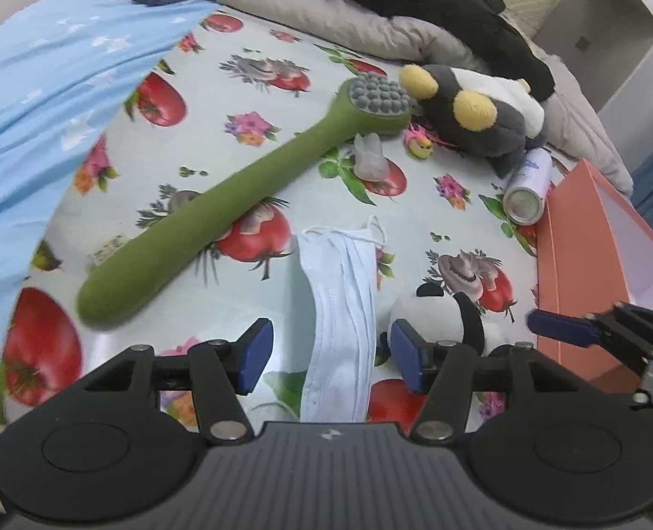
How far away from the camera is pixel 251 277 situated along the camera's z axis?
0.838 feet

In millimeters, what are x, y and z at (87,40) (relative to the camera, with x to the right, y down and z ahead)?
(-344, -311, 328)

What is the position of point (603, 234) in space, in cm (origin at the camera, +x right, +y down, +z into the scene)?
(29.9, -2.8, 28.9)

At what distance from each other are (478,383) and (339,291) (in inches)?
6.02

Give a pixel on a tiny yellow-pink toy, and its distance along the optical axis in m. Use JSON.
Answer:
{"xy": [420, 141], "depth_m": 0.404}

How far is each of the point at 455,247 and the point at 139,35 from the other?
20.20 inches

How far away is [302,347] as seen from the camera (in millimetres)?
241

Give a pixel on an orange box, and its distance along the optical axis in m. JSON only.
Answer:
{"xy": [614, 251], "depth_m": 0.262}

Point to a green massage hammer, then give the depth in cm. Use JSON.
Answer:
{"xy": [222, 213], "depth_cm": 25.1}

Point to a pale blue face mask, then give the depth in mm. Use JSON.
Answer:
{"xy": [343, 306], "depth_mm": 231}

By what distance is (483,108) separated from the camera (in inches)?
14.22

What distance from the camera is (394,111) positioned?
1.294 ft

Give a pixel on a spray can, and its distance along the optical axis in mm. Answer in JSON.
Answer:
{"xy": [527, 190], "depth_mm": 403}

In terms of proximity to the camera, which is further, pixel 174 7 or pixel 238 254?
pixel 174 7

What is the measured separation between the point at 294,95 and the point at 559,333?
0.385 metres

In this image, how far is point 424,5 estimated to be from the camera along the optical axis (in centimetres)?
52.4

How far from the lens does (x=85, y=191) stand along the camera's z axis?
200 millimetres

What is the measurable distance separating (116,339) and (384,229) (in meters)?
0.251

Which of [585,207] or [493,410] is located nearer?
[493,410]

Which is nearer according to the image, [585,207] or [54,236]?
[54,236]

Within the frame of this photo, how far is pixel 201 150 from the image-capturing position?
302 mm

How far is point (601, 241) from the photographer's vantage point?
0.289 metres
